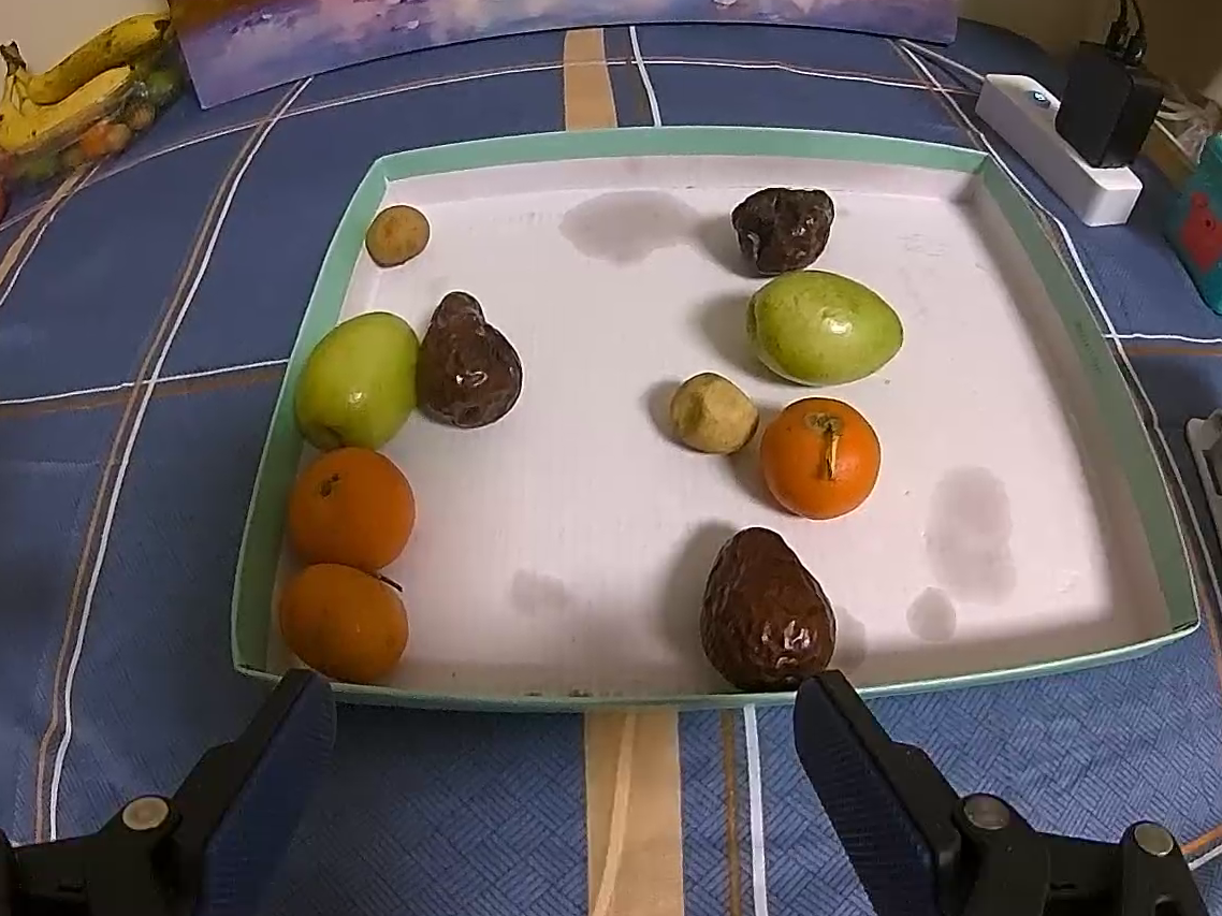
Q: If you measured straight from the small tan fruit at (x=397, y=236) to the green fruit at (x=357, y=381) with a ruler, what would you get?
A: Approximately 9.1 cm.
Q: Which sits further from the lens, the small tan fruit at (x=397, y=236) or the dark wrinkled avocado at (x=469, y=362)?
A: The small tan fruit.
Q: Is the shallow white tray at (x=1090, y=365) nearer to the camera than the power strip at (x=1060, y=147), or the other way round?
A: The shallow white tray.
